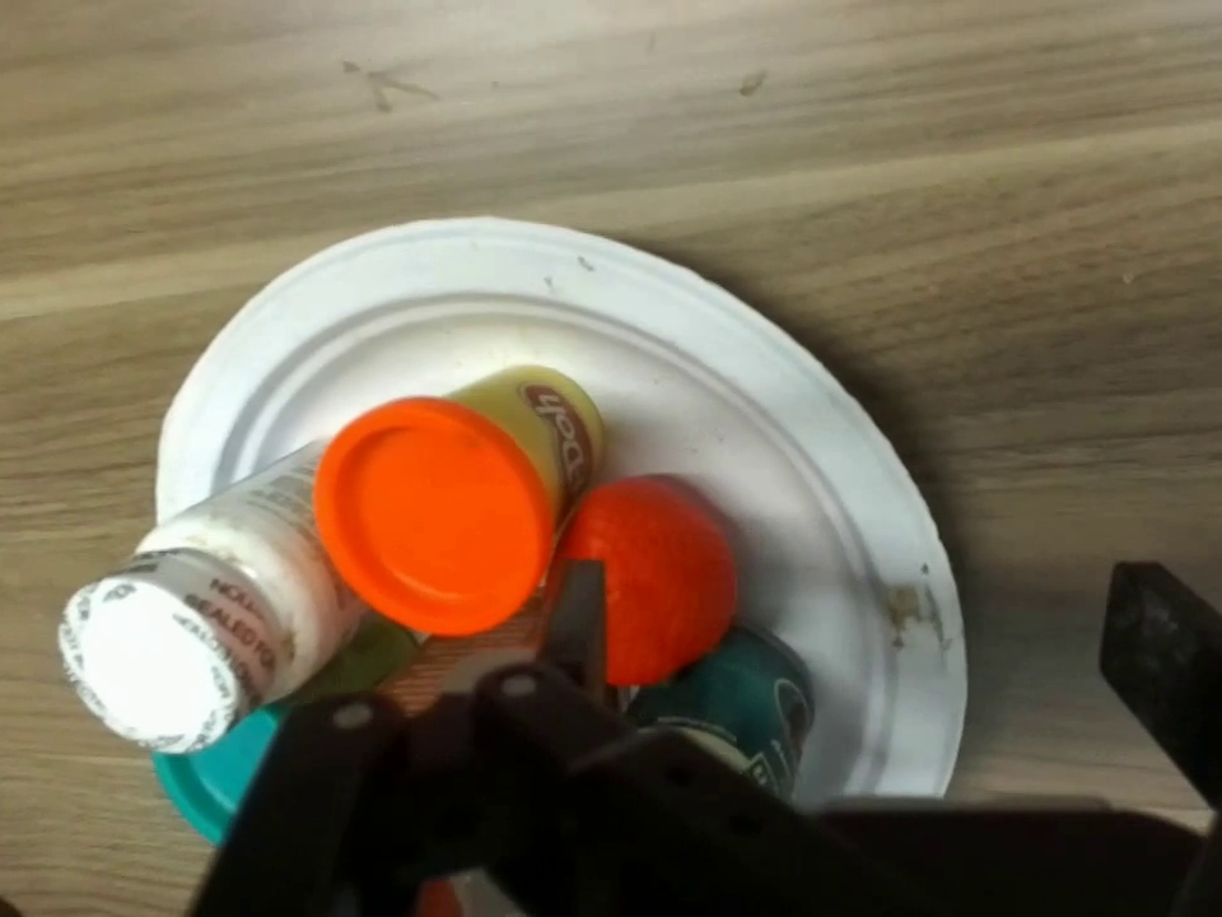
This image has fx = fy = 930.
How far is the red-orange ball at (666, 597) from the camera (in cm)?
20.5
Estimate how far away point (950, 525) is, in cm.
21.8
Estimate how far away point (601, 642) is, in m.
0.137
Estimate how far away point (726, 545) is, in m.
0.216
